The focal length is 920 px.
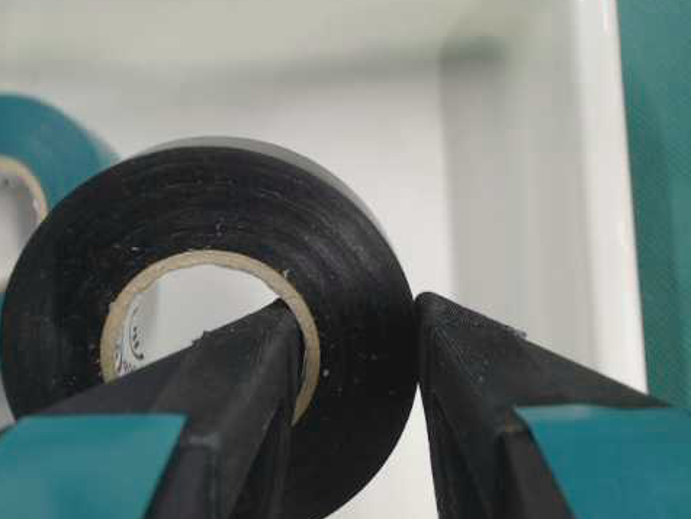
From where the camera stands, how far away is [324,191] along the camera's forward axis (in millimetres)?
141

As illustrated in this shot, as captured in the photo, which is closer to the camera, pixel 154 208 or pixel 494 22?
pixel 154 208

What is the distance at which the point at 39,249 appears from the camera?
0.140m

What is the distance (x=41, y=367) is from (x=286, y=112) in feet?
0.400

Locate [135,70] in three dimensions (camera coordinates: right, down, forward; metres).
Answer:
(-0.057, -0.051, 0.251)

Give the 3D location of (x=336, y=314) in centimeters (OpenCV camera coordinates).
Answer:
(-0.1, 0.9, 14.3)

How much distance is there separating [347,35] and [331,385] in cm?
12.0

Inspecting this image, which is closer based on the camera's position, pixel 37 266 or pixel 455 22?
pixel 37 266

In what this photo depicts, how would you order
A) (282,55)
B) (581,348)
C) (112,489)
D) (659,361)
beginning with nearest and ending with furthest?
(112,489) → (581,348) → (659,361) → (282,55)

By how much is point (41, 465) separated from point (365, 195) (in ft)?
0.539

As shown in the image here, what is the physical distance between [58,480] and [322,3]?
0.171 metres

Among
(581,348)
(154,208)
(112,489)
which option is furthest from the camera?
(581,348)

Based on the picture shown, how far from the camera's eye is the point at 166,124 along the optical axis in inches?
9.94

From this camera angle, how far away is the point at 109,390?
10.8cm

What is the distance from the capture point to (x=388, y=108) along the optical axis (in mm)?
240

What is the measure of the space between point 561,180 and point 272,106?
8.3 centimetres

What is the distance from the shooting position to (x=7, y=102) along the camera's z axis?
0.785ft

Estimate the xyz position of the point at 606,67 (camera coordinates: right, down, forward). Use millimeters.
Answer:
(54, -39, 192)

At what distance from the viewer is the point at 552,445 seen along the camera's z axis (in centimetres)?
9.1

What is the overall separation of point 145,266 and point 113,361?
0.016 meters

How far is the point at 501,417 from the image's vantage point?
97 millimetres

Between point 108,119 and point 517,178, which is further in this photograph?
point 108,119

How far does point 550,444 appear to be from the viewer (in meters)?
0.092
